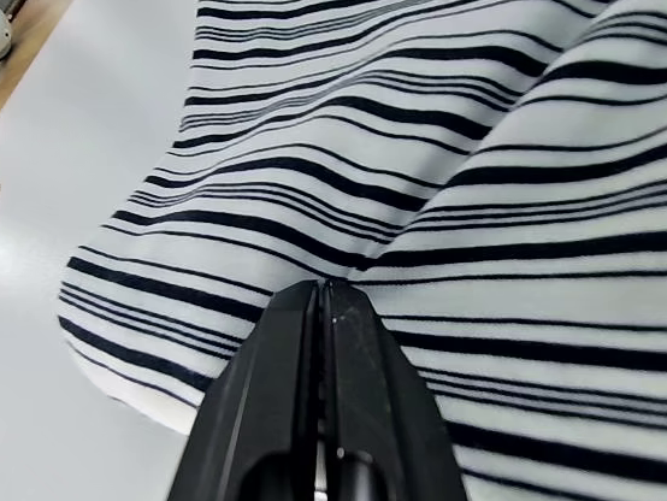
[request] Along the viewing direction, how far away is the point at x=580, y=365?
A. 13 centimeters B. 4 centimeters C. 25 centimeters D. 7 centimeters
[reply] D
[request] Please tell me the depth of the point at x=485, y=235 as seen from the camera.
A. 78 centimeters B. 38 centimeters C. 9 centimeters D. 19 centimeters
[reply] C
[request] Where along the depth axis is the point at x=364, y=52, counting from the camera?
A. 27 centimeters B. 13 centimeters C. 6 centimeters
[reply] B
[request] How far into the scene is the point at x=158, y=410, counting from the camera?
A. 6 centimeters B. 9 centimeters
[reply] B
[request] Which has more distance from the camera: the point at x=645, y=402 or the point at x=608, y=115?
A. the point at x=608, y=115 B. the point at x=645, y=402
[reply] A
[request] Work out how far the point at x=648, y=290 is from the camera's viewpoint.
A. 1 centimeter B. 2 centimeters C. 4 centimeters D. 7 centimeters
[reply] D
[request] I'm wondering how far the point at x=364, y=52 is from the point at x=580, y=365.
A. 11 centimeters B. 6 centimeters
[reply] A
